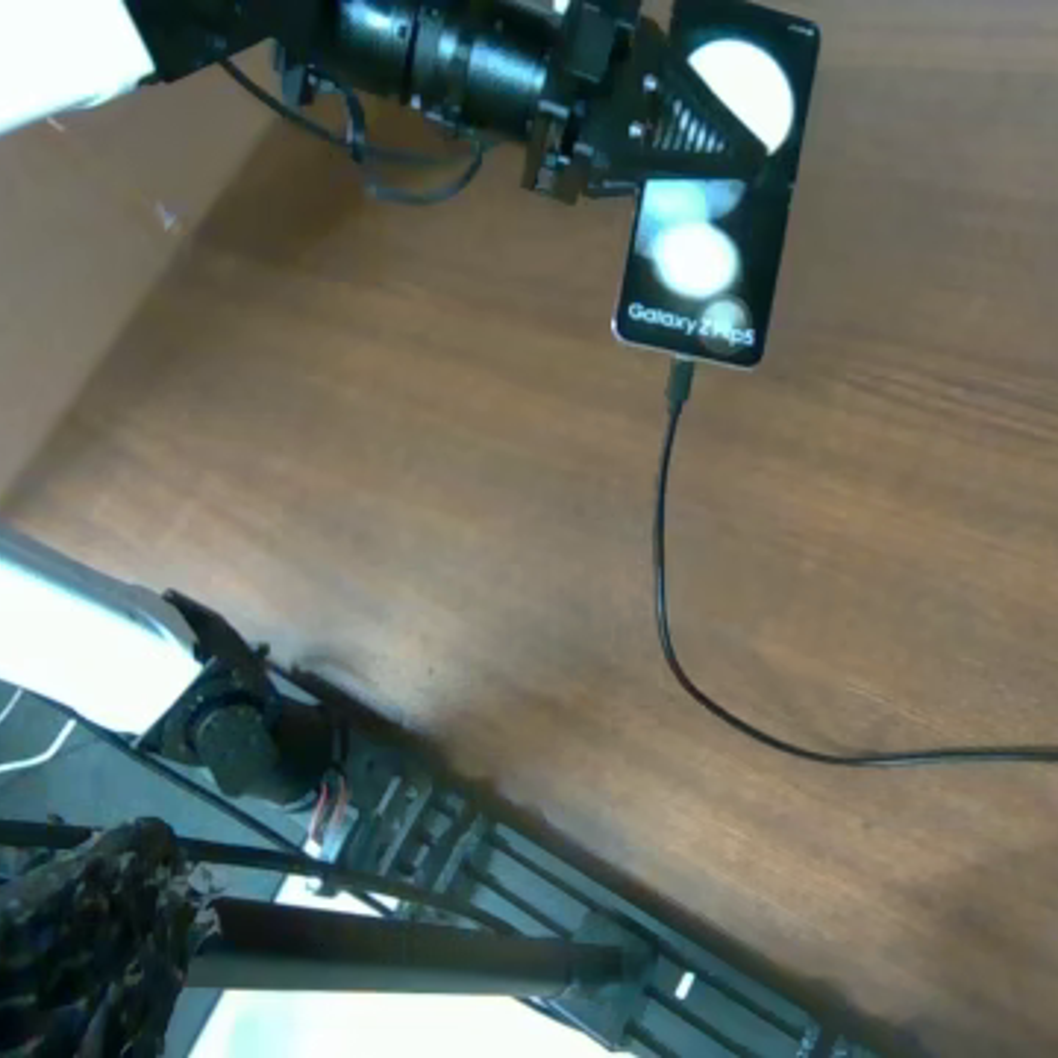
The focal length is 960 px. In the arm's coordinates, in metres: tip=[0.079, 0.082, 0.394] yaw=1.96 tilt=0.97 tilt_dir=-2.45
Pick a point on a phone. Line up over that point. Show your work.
Phone: at (712, 221)
Spot straight below the gripper: (1006, 988)
Offset right in the picture ≈ -0.065 m
Offset up in the picture ≈ 0.311 m
Picture right, in the arm's axes = (cos(yaw), sin(yaw)) = (cos(1.96), sin(1.96)) = (-0.379, 0.925)
Picture up, in the arm's axes = (-sin(yaw), cos(yaw)) = (-0.925, -0.379)
Move = offset right × picture right + offset up × picture up = -0.065 × (-0.379, 0.925) + 0.311 × (-0.925, -0.379) = (-0.263, -0.178) m
Goal = tip + move = (0.079, 0.082) + (-0.263, -0.178) = (-0.184, -0.096) m
Length of the move = √((-0.263)² + (-0.178)²) = 0.318 m
Lined up before moving (within 0.02 m)? 0.318 ≥ 0.02, so no
